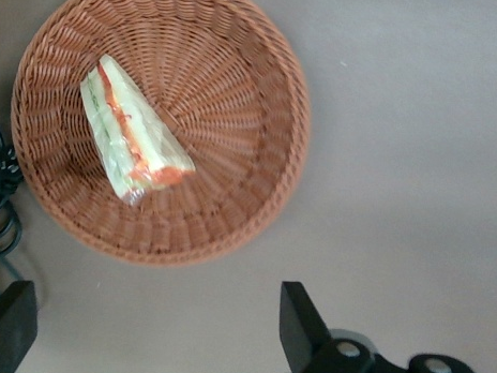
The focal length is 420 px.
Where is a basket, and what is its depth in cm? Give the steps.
Location: (266, 97)
Edges: (11, 117), (309, 117)
Span in pixels = 309 - 11 = 298 px
Actual span ≈ 28.9 cm
Depth = focal length × actual span / span in pixels = 420 × 28.9 / 298 = 40.7 cm
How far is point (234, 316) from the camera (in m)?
0.519
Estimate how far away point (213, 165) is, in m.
0.455
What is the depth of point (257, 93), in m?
0.436
